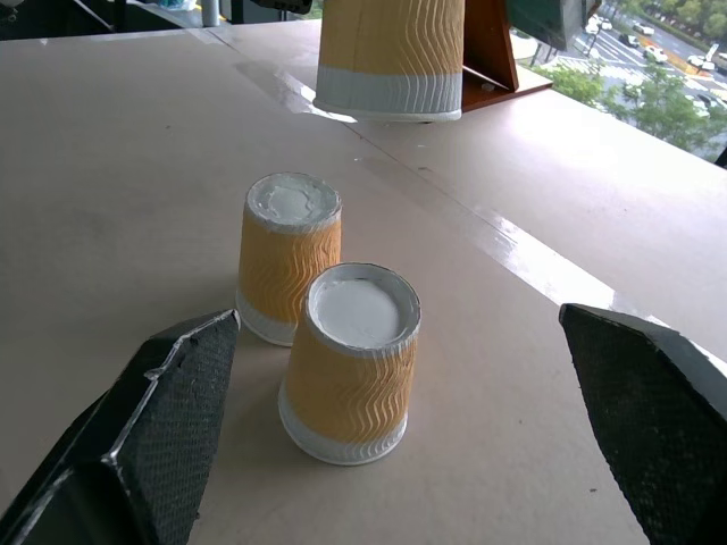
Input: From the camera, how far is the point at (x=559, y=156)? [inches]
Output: About 20.4 in
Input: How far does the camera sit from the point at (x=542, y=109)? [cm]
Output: About 61.5 cm
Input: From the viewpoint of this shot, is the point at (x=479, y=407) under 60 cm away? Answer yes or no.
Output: Yes
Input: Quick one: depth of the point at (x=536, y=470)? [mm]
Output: About 236 mm
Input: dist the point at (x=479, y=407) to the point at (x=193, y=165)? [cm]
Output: About 32.1 cm
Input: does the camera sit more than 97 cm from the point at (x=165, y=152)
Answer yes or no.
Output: No
